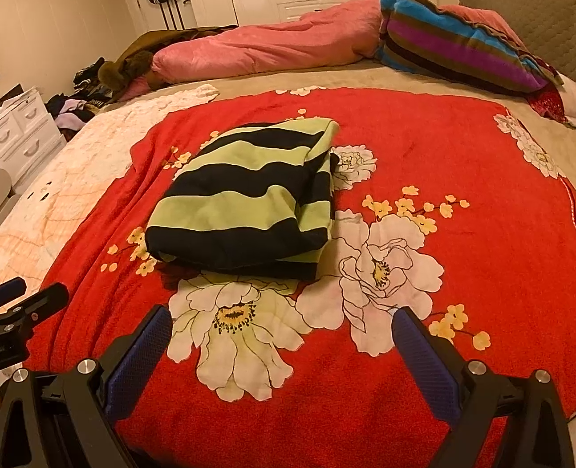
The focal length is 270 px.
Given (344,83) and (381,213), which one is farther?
(344,83)

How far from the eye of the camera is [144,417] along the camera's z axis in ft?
0.598

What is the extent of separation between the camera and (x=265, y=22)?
2019 millimetres

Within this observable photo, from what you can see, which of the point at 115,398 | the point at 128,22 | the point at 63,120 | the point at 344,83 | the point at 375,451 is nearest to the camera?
the point at 115,398

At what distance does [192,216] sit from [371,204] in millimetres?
207

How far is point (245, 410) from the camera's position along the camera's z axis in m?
0.185

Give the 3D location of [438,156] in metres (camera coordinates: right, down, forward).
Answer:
(0.233, -0.119, 0.365)

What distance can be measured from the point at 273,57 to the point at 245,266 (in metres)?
0.771

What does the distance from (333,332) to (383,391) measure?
2.62 inches

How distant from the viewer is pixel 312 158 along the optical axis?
0.297 m

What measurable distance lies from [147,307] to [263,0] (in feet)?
9.003

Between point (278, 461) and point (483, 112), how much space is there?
683 mm

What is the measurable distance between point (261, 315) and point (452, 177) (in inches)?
12.33

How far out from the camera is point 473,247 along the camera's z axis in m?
0.248

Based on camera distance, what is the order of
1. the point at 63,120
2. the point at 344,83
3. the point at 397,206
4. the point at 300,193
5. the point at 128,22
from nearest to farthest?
the point at 300,193 < the point at 397,206 < the point at 344,83 < the point at 63,120 < the point at 128,22

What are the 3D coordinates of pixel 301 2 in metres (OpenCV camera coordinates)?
(0.140, -2.144, 1.859)

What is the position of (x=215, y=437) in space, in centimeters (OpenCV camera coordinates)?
(-5.8, 16.5, 17.1)

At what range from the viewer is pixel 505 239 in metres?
0.245

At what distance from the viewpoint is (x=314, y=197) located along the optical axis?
28.0 centimetres

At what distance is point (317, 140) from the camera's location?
1.051 feet

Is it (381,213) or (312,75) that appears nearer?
(381,213)

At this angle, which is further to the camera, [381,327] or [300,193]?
[300,193]

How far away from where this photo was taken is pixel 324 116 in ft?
1.597
